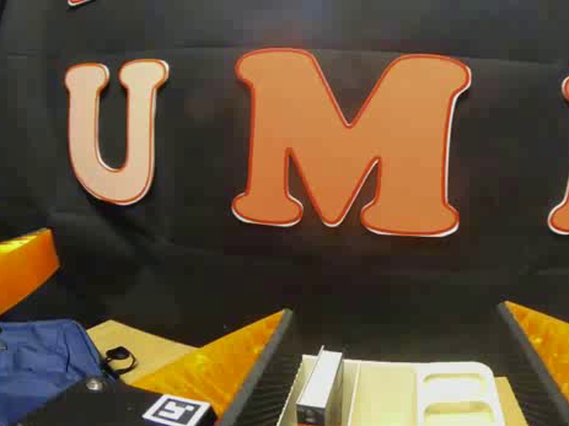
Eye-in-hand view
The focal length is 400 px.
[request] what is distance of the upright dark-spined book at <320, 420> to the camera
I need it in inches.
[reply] Roughly 14.7 inches.
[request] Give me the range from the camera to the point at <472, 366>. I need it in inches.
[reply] Roughly 19.3 inches.
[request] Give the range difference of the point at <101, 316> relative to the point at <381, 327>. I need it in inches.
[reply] Roughly 9.6 inches.
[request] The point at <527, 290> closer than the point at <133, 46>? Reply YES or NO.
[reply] YES.
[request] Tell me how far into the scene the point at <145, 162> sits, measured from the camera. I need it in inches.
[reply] Roughly 27.3 inches.
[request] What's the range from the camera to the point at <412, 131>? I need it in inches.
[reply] Roughly 22.0 inches.
